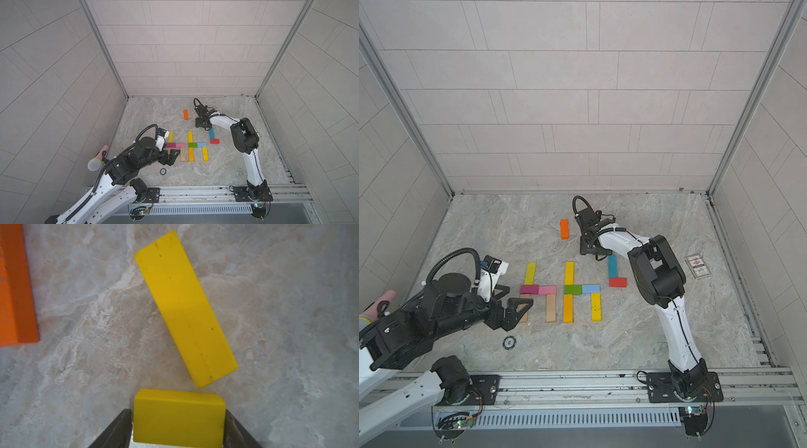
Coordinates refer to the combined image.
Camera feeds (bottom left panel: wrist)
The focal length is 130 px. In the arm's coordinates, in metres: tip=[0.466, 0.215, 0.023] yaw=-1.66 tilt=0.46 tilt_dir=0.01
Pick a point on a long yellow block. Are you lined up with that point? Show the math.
Long yellow block: at (184, 309)
Spot straight below the gripper: (174, 414)
Error right in the picture: about 0.006 m
Error up in the picture: about 0.072 m
Picture right, in the arm's axes = (cos(yaw), sin(yaw)) = (cos(-1.66), sin(-1.66)) = (-0.089, -0.996)
Picture up, in the arm's axes = (-sin(yaw), cos(yaw)) = (0.996, -0.089)
Move = error right * picture right + error up * picture up = 0.006 * (-0.089, -0.996) + 0.072 * (0.996, -0.089) = (0.071, -0.012) m
New position = tip + move = (0.466, 0.215) + (0.071, -0.012) = (0.537, 0.203) m
Length of the move = sqrt(0.071^2 + (-0.012)^2) = 0.072 m
Lined up (within 0.02 m)? 0.072 >= 0.02, so no
